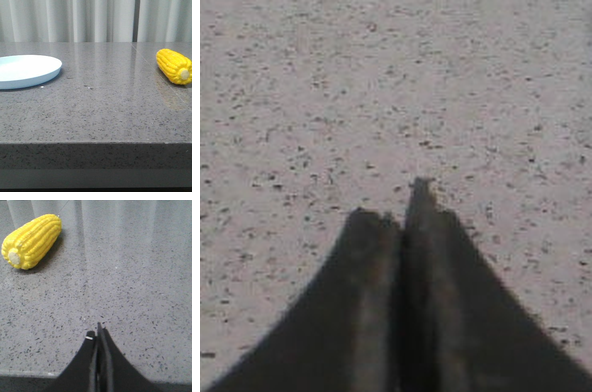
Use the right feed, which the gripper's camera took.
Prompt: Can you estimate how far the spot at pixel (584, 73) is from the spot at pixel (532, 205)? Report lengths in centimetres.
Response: roughly 9.0 cm

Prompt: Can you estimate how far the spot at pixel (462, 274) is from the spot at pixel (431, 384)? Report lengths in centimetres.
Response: roughly 1.5 cm

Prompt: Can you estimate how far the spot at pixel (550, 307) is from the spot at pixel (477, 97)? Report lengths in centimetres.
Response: roughly 9.9 cm

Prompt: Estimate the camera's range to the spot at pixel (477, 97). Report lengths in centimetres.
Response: Maybe 28.5 cm.

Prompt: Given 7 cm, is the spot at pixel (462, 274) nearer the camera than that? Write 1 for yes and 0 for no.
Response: 0

